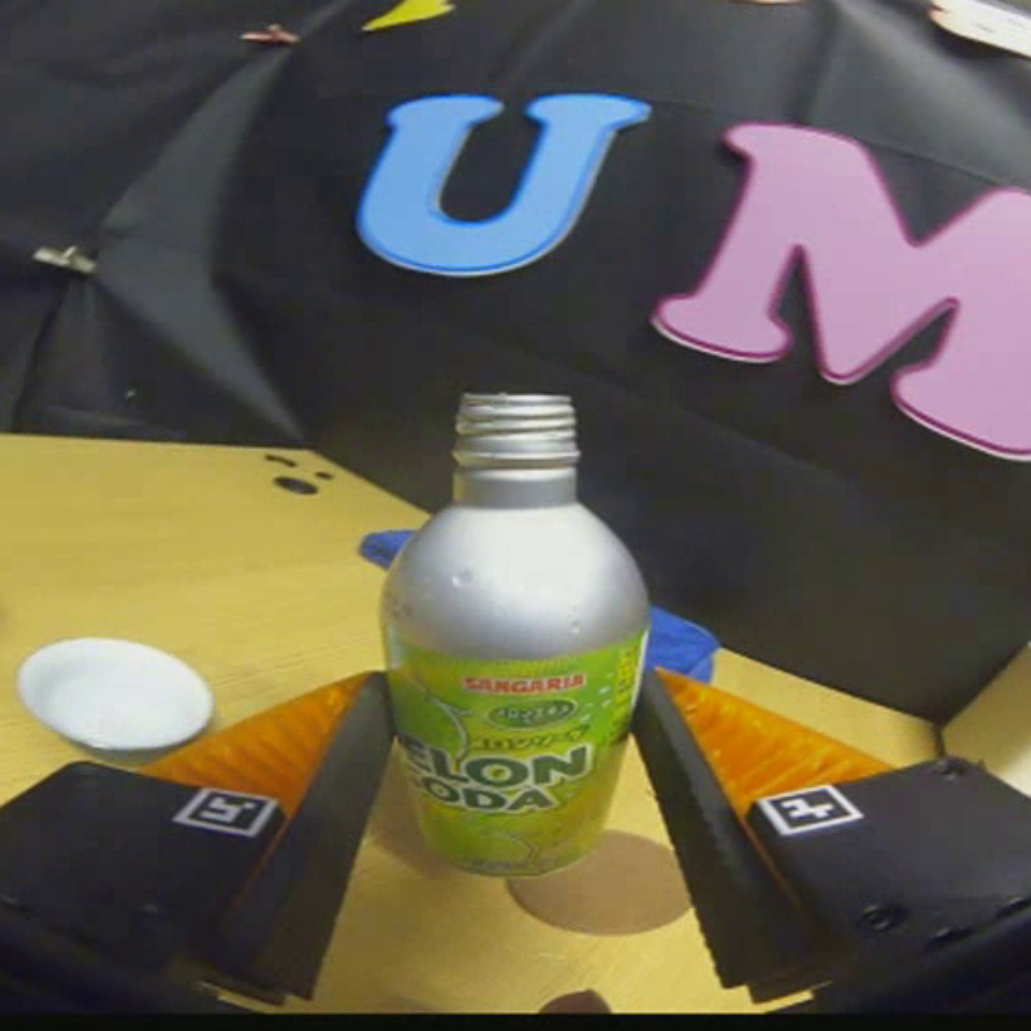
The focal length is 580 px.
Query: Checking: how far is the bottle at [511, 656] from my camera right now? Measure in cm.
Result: 10.4
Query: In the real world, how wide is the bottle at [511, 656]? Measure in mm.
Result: 55
